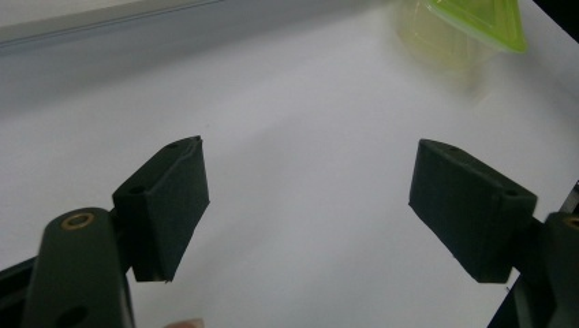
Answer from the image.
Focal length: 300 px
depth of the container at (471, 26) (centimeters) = 24.7
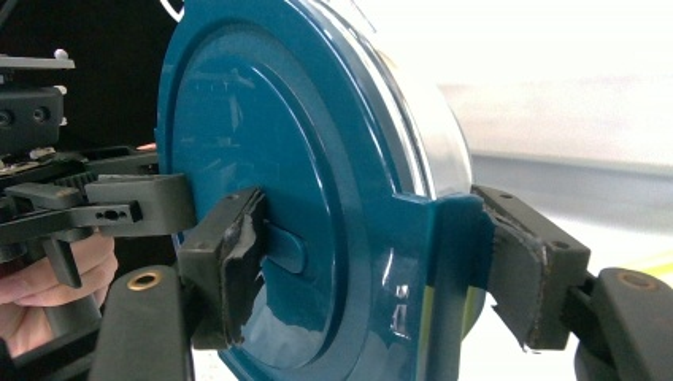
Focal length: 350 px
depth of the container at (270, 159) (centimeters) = 9.3
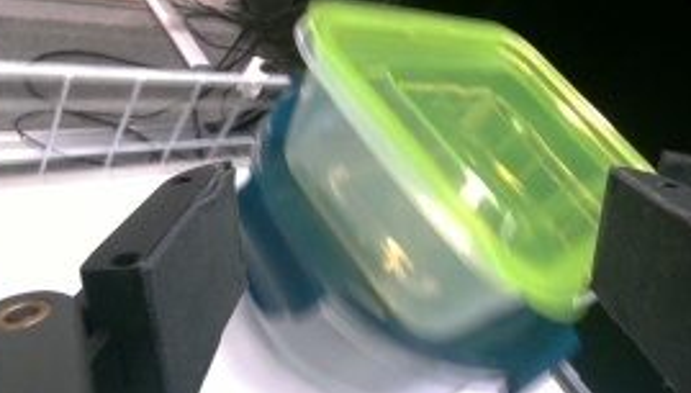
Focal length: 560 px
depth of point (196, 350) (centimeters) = 9.1
